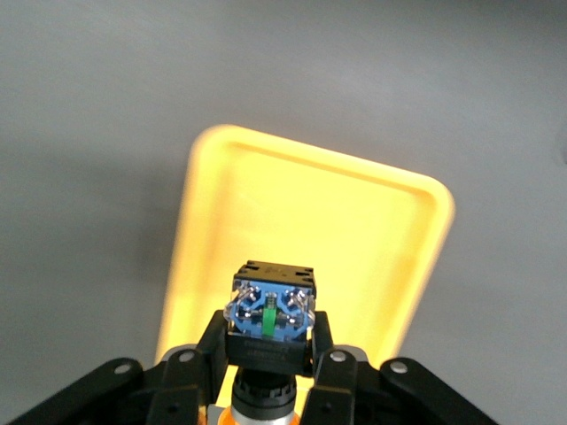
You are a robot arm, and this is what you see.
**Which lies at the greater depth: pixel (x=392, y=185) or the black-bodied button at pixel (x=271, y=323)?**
Pixel (x=392, y=185) is further.

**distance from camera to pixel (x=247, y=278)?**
Roughly 149 millimetres.

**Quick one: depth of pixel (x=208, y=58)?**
That's 332 millimetres.

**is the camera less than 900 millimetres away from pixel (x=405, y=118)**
Yes.

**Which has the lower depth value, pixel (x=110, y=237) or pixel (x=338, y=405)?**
I'd say pixel (x=338, y=405).

